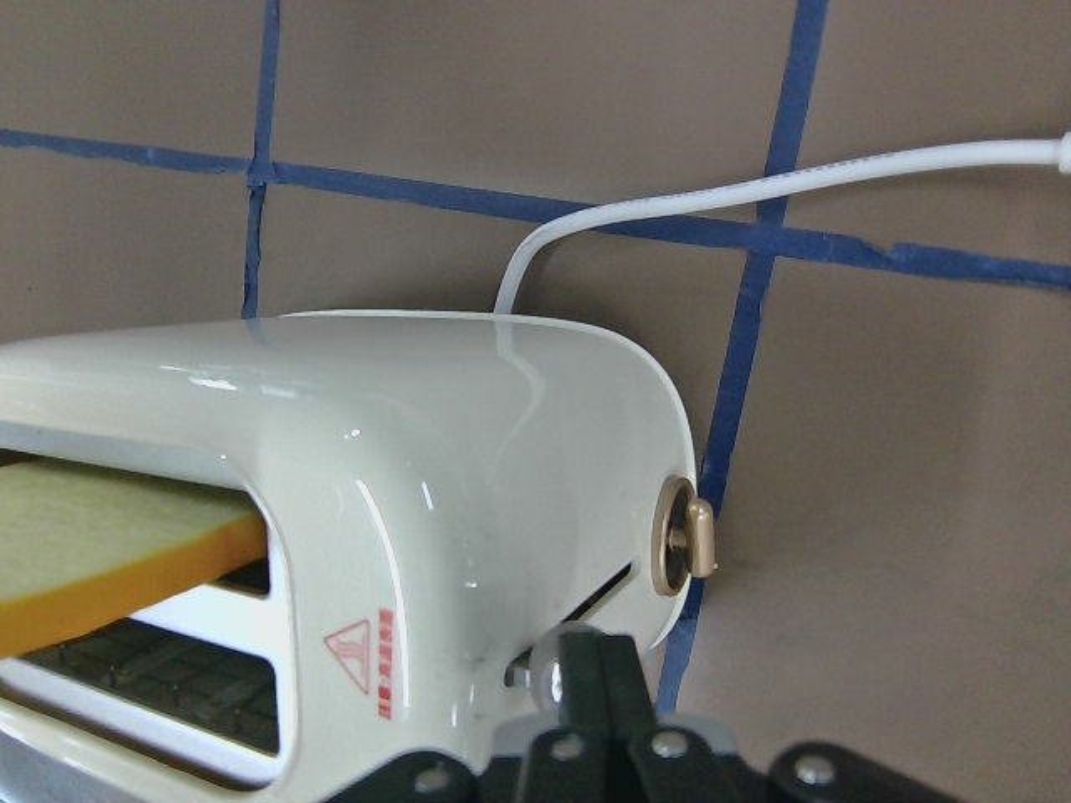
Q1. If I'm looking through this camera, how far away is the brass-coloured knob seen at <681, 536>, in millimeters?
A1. Around 250 mm.

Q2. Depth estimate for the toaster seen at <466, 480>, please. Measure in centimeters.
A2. About 16.4 cm.

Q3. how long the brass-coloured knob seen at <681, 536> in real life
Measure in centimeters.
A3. 3.7 cm end to end.

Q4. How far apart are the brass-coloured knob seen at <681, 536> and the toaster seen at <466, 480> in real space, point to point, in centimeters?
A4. 10.9 cm

